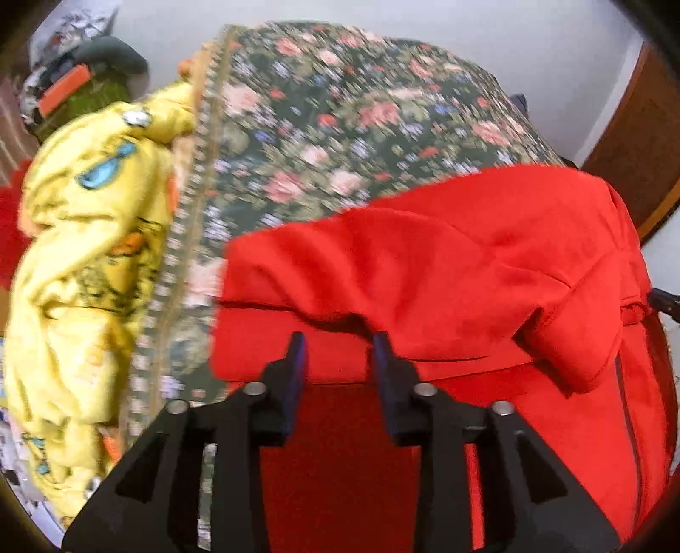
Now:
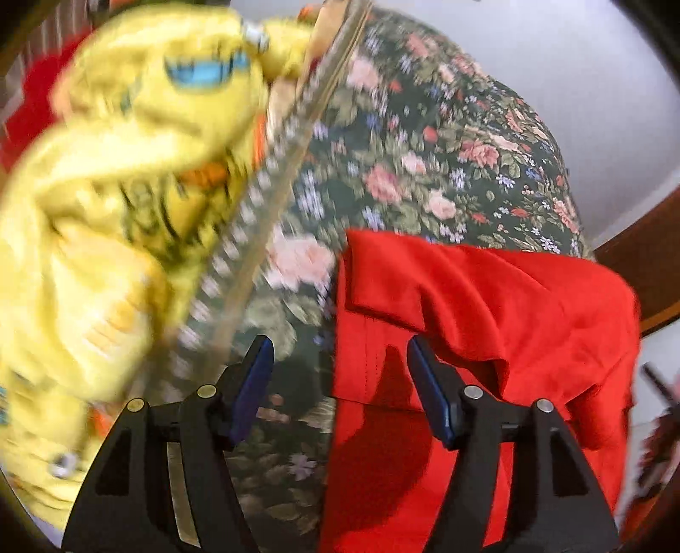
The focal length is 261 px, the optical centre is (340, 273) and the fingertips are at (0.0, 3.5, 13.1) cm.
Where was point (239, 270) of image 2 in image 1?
[168, 303]
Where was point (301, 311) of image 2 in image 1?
[213, 320]
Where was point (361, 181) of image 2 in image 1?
[263, 192]
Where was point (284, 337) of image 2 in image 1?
[204, 344]
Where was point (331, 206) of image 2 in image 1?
[234, 226]
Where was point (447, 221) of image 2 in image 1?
[350, 193]
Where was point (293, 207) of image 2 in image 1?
[203, 240]
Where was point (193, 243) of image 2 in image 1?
[137, 295]
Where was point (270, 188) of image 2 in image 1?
[184, 231]
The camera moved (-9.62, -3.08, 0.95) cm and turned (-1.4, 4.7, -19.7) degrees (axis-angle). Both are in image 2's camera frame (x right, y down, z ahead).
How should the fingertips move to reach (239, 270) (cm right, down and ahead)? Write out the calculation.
Same point in image 1: (168, 303)
Lens distortion: too large to triangulate
Depth by eye ≈ 16.9 cm
Right of the camera ≈ -6.9 cm
Down from the camera ≈ -0.2 cm
From the fingertips = (right, down, depth) - fingertips = (-6.9, -0.2, 16.9) - (0.0, 3.5, 13.1) = (-6.9, -3.7, 3.8) cm
If I closed now, would that point be between the fingertips? no
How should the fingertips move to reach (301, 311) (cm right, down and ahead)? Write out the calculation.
Same point in image 1: (213, 320)
Lens distortion: too large to triangulate
Depth by eye ≈ 16.8 cm
Right of the camera = (x - centre x) · depth / focal length = (301 - 340) · 16.8 / 261 = -2.5 cm
Down from the camera = (y - centre y) · depth / focal length = (311 - 273) · 16.8 / 261 = 2.4 cm
From the fingertips = (right, down, depth) - fingertips = (-2.5, 2.4, 16.8) - (0.0, 3.5, 13.1) = (-2.5, -1.1, 3.7) cm
If I closed now, would that point be between the fingertips? no
